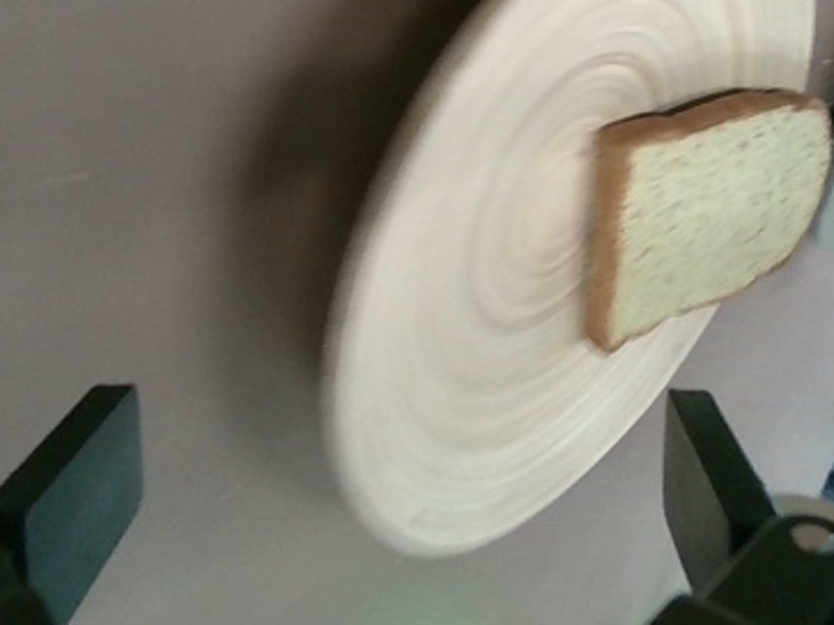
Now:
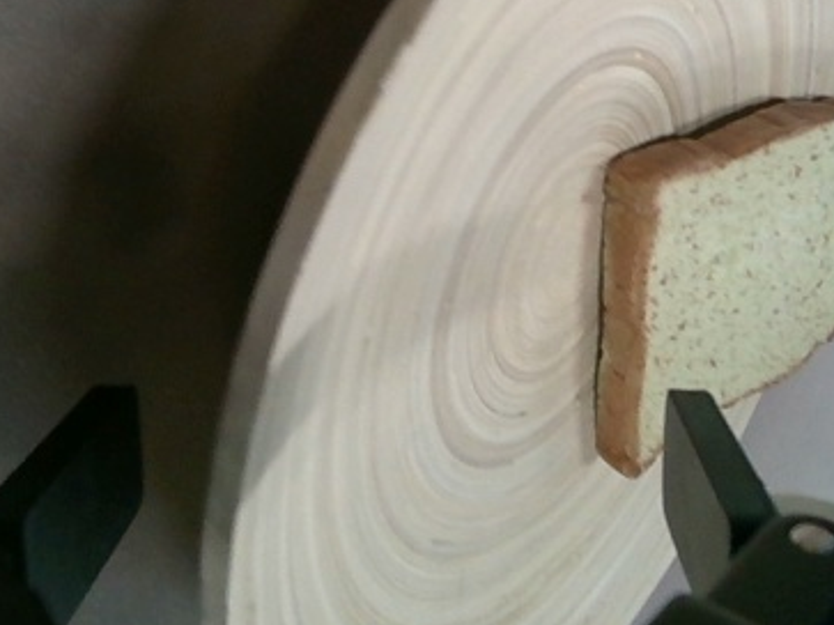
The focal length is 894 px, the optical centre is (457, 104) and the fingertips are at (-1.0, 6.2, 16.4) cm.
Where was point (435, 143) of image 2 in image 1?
[477, 119]
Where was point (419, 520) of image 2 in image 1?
[449, 360]
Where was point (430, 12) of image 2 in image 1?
[473, 49]
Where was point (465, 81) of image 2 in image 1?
[497, 83]
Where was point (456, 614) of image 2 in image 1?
[471, 427]
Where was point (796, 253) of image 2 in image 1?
[741, 205]
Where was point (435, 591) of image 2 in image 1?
[458, 409]
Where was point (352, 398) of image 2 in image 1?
[419, 269]
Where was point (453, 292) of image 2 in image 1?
[480, 213]
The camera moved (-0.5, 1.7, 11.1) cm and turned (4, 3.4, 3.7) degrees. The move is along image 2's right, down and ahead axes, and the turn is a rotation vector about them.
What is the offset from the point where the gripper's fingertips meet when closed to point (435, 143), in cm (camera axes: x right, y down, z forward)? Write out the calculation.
Match in image 1: (477, 119)
Lens distortion: small
Corrected for the turn = (477, 119) rotated by (-4, -3.4, -3.7) degrees = (427, 182)
Shift in y = 182 − 143 = 39 px
Pixels from centre = 182 − 104 = 78 px
Depth = (focal length × move down − pixels from centre × move ahead) / shift = (894 × 1.7 − 78 × 11.1) / 39 = (1519.8 − 865.8) / 39 = 654 / 39 = 16.8 cm
Right of the camera = (x − centre x) × depth / focal length = (435 − 457) × 16.8 / 894 = -0.4 cm
Down from the camera = (y − centre y) × depth / focal length = (143 − 104) × 16.8 / 894 = 0.7 cm
From the fingertips = (right, down, depth) − fingertips = (-0.4, 0.7, 16.8) − (-1.0, 6.2, 16.4) = (0.6, -5.5, 0.4) cm
Would the fingertips close on that exact spot? no
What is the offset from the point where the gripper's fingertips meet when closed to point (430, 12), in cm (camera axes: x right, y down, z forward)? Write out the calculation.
Match in image 1: (473, 49)
Lens distortion: small
Corrected for the turn = (473, 49) rotated by (-4, -3.4, -3.7) degrees = (418, 112)
Shift in y = 112 − 12 = 100 px
Pixels from centre = 112 − 104 = 8 px
Depth = (focal length × move down − pixels from centre × move ahead) / shift = (894 × 1.7 − 8 × 11.1) / 100 = (1519.8 − 88.8) / 100 = 1431 / 100 = 14.3 cm
Right of the camera = (x − centre x) × depth / focal length = (430 − 457) × 14.3 / 894 = -0.4 cm
Down from the camera = (y − centre y) × depth / focal length = (12 − 104) × 14.3 / 894 = -1.5 cm
From the fingertips = (right, down, depth) − fingertips = (-0.4, -1.5, 14.3) − (-1.0, 6.2, 16.4) = (0.6, -7.7, -2.1) cm
Would the fingertips close on that exact spot? no
